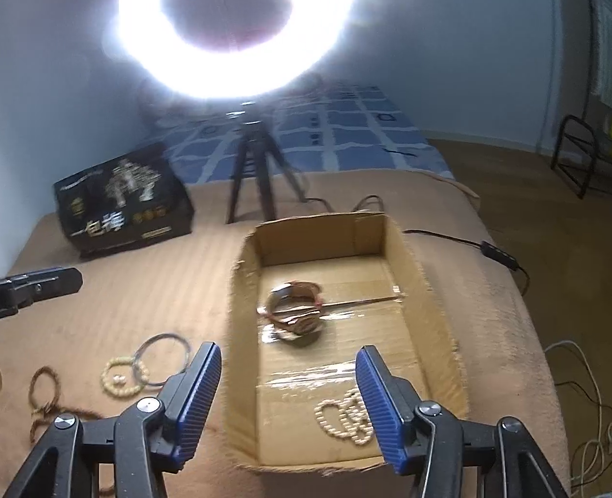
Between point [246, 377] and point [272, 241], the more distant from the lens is point [272, 241].
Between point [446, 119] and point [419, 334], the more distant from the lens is point [446, 119].
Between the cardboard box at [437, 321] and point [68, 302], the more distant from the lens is point [68, 302].
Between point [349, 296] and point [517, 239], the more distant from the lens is point [517, 239].
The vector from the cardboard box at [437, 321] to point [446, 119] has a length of 167 cm.
